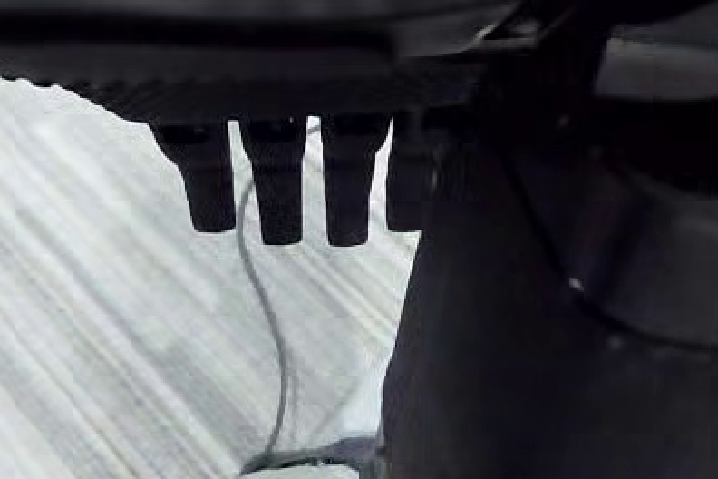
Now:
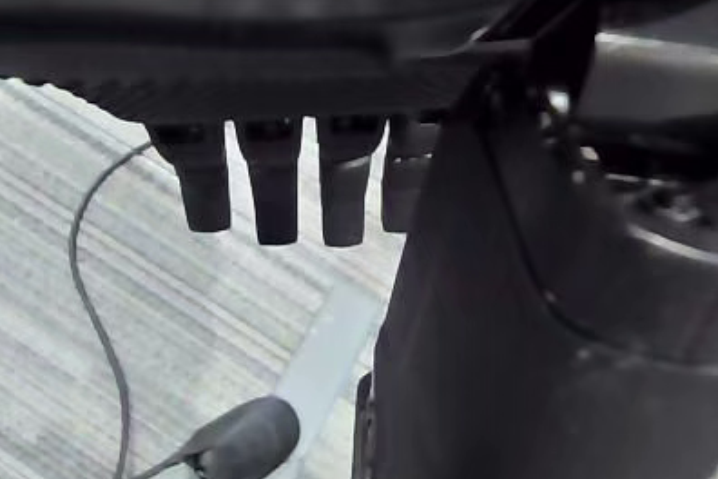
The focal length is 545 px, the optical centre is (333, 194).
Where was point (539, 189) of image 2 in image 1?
on the gripper
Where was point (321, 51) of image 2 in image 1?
on the gripper
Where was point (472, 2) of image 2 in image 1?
on the gripper
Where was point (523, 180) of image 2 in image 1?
on the gripper
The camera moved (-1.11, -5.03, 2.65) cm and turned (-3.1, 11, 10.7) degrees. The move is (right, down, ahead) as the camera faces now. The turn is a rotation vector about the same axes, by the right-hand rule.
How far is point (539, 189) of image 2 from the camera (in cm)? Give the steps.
In image 1: it moves with the camera, so can't triangulate
Depth by eye ≈ 4.9 cm
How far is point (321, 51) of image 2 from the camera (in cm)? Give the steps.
In image 1: it moves with the camera, so can't triangulate
Depth by eye ≈ 5.7 cm
